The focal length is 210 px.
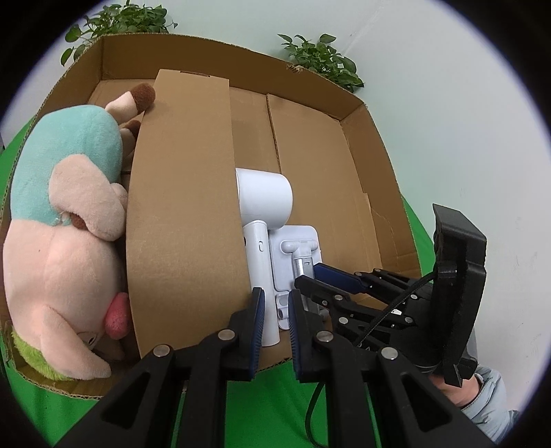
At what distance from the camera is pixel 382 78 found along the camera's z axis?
2.184ft

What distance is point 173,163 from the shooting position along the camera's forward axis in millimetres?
128

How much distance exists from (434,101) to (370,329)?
86.3 centimetres

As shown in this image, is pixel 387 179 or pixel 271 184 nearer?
pixel 271 184

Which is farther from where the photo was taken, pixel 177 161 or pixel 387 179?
pixel 387 179

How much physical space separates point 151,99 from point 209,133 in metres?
0.059

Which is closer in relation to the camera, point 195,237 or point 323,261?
point 195,237

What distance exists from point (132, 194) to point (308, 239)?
7.03 inches

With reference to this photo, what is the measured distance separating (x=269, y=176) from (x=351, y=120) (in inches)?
11.45

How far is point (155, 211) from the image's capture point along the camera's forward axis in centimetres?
11.4

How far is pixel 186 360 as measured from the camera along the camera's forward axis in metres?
0.065

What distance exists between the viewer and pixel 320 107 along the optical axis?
0.333 metres

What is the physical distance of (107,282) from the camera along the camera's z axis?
0.278 ft

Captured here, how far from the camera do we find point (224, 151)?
0.502 feet

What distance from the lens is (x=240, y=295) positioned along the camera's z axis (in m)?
0.131

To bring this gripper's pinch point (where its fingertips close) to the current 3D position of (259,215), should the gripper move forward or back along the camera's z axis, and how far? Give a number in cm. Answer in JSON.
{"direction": "forward", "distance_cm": 4.5}

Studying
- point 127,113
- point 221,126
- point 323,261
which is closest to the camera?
point 127,113

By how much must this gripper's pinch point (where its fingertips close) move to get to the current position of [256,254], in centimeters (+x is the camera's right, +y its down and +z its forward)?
(-1.8, -2.1, 4.4)

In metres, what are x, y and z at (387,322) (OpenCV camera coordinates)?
(0.082, 0.063, 0.134)

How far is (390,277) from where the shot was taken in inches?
7.69

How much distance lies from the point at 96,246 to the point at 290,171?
0.238 metres

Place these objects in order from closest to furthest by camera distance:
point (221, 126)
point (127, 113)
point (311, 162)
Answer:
point (127, 113)
point (221, 126)
point (311, 162)

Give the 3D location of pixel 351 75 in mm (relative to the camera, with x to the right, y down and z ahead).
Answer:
(348, -767, 729)

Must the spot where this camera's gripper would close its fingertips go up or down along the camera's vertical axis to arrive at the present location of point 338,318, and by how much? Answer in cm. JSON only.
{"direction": "down", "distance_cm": 2.5}

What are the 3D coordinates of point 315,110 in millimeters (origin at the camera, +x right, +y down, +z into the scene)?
(70, -240, 339)

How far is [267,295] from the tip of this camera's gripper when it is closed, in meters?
0.044

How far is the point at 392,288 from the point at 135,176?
0.227 m
